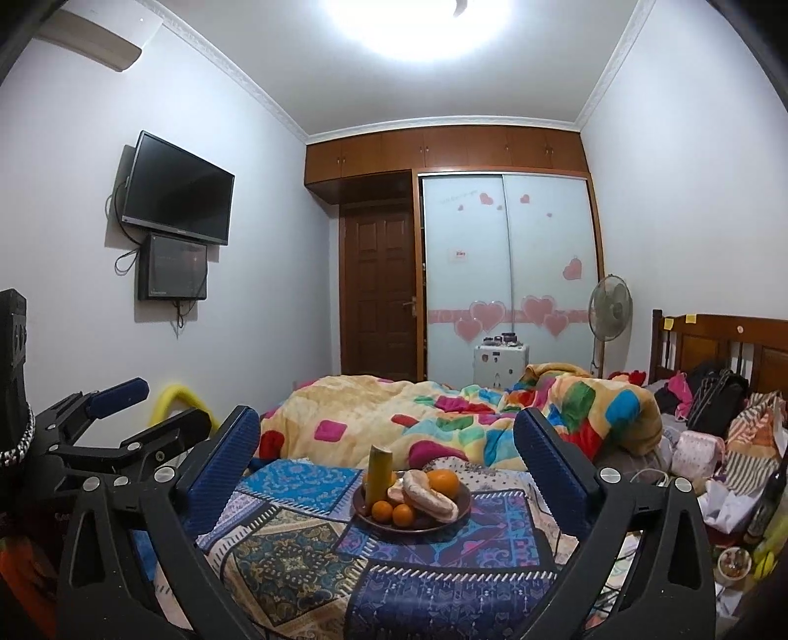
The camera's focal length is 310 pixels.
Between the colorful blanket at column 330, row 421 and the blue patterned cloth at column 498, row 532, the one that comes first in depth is the blue patterned cloth.
